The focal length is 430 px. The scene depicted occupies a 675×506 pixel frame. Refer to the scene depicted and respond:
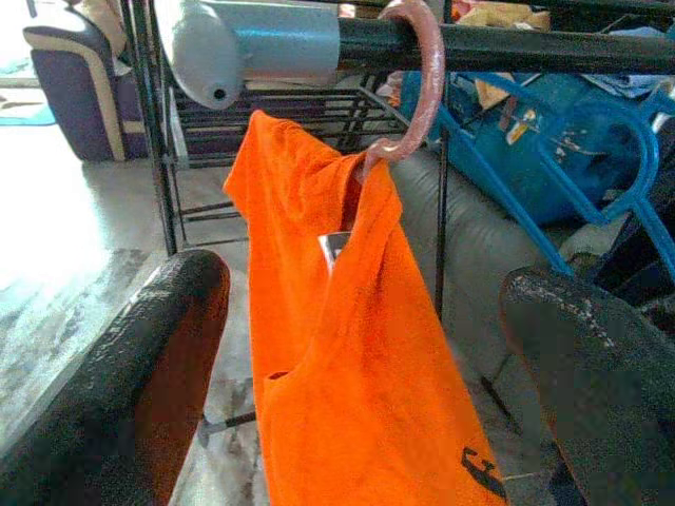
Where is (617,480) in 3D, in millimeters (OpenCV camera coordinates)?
(41, 34, 65)

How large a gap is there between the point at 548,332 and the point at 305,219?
214mm

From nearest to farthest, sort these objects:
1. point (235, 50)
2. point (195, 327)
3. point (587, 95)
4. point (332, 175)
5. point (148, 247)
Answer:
point (195, 327) < point (235, 50) < point (332, 175) < point (587, 95) < point (148, 247)

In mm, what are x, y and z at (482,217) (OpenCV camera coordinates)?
(278, -70, 860)

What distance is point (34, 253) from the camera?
117.6 centimetres

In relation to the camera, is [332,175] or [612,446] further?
[332,175]

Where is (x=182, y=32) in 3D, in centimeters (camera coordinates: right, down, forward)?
(-4.7, -6.4, 12.5)

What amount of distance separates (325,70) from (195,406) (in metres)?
0.119

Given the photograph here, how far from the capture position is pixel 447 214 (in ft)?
3.012

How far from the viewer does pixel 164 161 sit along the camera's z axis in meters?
0.669

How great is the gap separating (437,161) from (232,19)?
2.843 feet

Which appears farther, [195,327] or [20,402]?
[20,402]

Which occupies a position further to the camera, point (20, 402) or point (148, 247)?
point (148, 247)

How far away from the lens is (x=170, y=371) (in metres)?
0.068

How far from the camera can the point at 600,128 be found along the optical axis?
2.277 ft

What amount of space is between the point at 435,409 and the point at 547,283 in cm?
14.8

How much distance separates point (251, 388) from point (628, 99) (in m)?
0.894

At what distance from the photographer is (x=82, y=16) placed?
56.32 inches

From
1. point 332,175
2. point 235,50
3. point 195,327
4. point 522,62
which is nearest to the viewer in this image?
point 195,327

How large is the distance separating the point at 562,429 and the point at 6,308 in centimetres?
126.4

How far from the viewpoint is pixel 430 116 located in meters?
0.164

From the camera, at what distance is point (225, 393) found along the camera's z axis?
0.906 metres

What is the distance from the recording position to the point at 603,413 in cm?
6.7
